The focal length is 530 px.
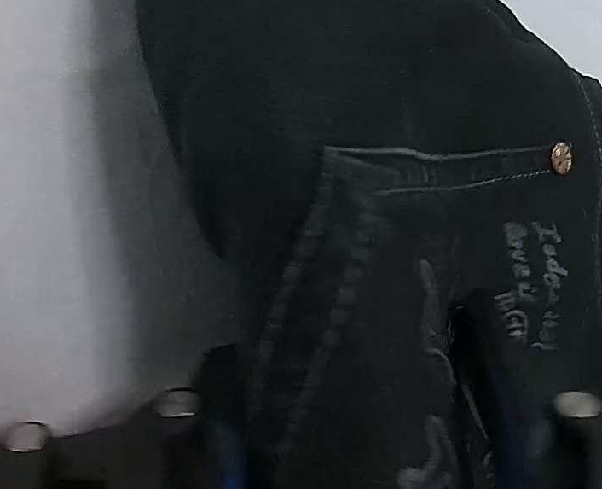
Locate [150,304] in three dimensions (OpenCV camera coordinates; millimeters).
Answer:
(-31, 13, 106)

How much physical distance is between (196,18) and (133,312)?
6.2 centimetres

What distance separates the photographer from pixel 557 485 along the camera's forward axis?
66 mm

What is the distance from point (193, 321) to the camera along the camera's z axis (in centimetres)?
11.2

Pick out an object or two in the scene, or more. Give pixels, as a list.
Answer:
- folded black pants (358,149)

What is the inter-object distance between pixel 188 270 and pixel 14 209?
39 mm

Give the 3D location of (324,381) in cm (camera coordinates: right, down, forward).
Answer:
(0.3, 2.3, 8.6)

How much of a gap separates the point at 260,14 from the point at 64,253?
0.064m

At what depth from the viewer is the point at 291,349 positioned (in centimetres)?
8.8

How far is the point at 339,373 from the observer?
86 millimetres

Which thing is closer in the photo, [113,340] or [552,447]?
[552,447]

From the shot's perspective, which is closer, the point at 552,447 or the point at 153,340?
the point at 552,447

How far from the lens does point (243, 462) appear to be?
8.3 cm

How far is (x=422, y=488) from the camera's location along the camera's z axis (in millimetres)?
81

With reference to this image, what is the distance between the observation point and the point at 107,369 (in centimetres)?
9.9

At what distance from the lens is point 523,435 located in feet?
0.243
